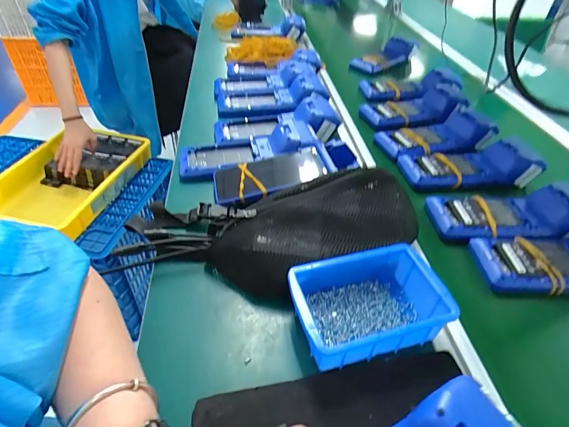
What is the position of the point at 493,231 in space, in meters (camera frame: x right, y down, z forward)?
(0.283, 0.024, 0.489)

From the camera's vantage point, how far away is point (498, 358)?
0.903m

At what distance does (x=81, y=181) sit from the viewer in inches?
38.35

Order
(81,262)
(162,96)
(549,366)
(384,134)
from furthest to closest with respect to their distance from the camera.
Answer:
(162,96) > (549,366) > (384,134) > (81,262)

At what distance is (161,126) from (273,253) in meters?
0.960

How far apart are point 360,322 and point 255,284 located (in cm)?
12.0

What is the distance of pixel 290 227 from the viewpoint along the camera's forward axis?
420 millimetres

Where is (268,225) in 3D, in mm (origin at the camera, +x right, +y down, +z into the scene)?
(-18, 14, 415)

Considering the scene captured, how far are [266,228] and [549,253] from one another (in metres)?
0.362

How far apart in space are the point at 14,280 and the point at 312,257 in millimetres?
257

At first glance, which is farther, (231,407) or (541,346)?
(541,346)

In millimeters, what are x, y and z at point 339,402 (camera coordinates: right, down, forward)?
(48, 166, 318)

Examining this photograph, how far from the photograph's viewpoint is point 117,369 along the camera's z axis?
0.864 ft

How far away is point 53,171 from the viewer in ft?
3.203

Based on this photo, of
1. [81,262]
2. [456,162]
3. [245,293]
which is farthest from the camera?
[456,162]

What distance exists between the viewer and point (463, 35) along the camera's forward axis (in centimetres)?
103.0

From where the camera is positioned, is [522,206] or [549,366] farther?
[549,366]

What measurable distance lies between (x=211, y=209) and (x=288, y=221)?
11.8 centimetres

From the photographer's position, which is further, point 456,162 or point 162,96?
point 162,96

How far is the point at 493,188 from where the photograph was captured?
59.6cm

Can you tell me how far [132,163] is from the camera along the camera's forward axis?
102.4cm

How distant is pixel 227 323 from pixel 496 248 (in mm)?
352

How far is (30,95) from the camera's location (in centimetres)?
180.1
